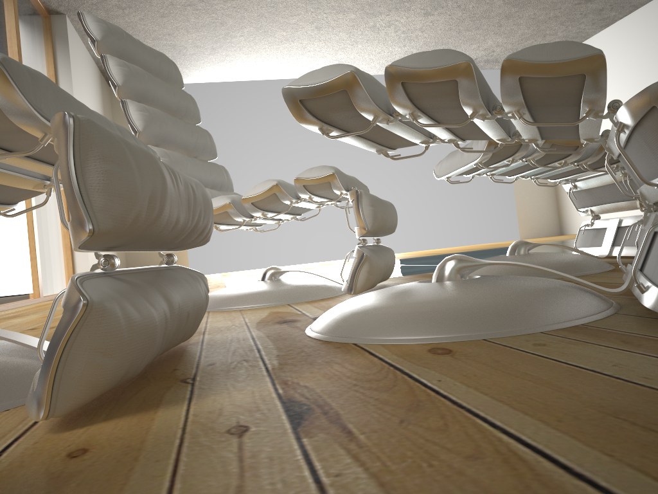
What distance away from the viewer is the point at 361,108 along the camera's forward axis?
2.87 feet

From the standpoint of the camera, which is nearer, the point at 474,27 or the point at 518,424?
the point at 518,424

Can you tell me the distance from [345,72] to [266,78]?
6.87m

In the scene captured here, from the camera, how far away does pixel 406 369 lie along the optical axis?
2.11 ft

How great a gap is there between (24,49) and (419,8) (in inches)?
142

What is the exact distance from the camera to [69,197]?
21.2 inches

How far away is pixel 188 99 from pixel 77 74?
3.68 m

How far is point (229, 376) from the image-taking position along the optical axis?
2.32ft

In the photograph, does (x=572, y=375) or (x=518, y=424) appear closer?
(x=518, y=424)

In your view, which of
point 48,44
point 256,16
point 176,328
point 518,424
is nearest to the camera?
point 518,424

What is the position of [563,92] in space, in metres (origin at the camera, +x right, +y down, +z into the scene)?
(0.31, -0.18, 0.75)

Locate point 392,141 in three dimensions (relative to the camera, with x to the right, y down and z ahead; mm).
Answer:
(134, -184, 1190)

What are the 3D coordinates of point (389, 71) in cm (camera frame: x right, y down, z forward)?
(9, -22, 80)

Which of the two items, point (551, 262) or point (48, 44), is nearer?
point (551, 262)

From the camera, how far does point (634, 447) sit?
36 cm

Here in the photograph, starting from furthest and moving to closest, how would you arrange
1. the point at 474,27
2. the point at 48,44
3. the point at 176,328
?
the point at 474,27
the point at 48,44
the point at 176,328

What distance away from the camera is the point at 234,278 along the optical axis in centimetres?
447

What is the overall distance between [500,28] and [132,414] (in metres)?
6.79

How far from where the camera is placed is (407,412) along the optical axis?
1.57ft

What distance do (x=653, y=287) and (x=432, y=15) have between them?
5702 mm

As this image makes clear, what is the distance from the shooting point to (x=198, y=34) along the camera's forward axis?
227 inches

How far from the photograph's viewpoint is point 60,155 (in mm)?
542

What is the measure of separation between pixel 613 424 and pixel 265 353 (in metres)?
0.54
